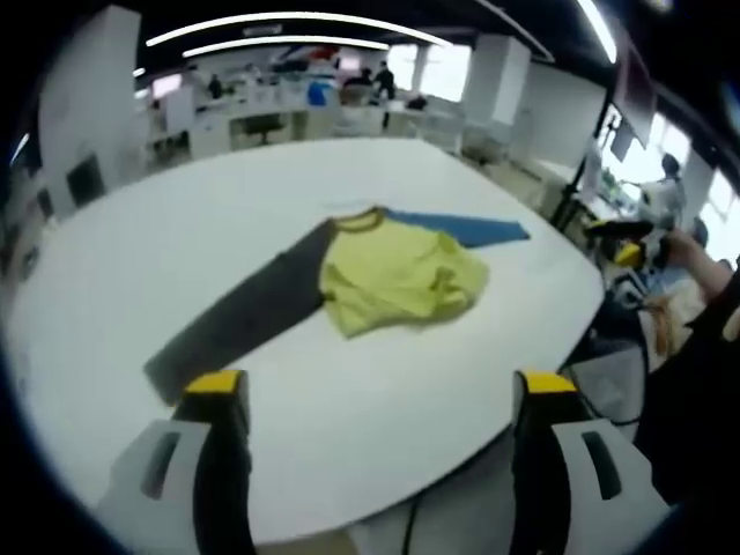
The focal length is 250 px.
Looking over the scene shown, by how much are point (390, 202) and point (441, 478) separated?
607mm

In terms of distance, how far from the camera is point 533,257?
56.6 centimetres

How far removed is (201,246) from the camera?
1.374 ft

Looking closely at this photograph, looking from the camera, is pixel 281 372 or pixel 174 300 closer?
pixel 281 372

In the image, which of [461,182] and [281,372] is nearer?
[281,372]

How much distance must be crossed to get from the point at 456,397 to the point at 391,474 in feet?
0.451

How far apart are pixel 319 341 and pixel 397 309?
0.124m

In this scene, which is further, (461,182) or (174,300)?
(461,182)

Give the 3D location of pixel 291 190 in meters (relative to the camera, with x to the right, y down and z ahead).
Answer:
(-0.238, -0.221, 0.620)

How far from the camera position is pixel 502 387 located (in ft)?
1.003

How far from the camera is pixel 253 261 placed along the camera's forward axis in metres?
0.414

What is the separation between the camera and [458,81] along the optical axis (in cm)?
389.5

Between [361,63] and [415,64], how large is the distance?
4.576 feet

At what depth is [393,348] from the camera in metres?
0.337

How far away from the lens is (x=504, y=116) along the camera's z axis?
339.5 cm

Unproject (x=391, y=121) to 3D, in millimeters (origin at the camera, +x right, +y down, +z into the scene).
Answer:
(170, -2026, 2914)

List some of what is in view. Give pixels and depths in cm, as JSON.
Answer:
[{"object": "large white oval table", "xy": [174, 220], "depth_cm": 46.7}]

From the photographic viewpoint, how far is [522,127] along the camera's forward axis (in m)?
3.851
